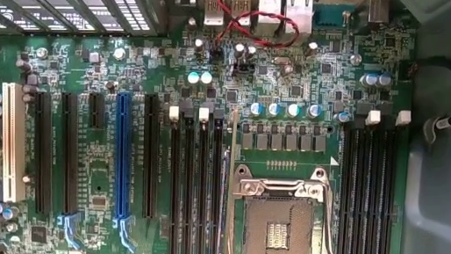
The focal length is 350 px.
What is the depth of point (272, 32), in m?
0.237
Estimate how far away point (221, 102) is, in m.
0.252
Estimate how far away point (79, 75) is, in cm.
25.5
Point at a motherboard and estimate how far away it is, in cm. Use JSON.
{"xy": [95, 185], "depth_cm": 26.1}
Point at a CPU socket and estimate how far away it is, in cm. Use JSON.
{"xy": [280, 228], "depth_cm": 25.5}
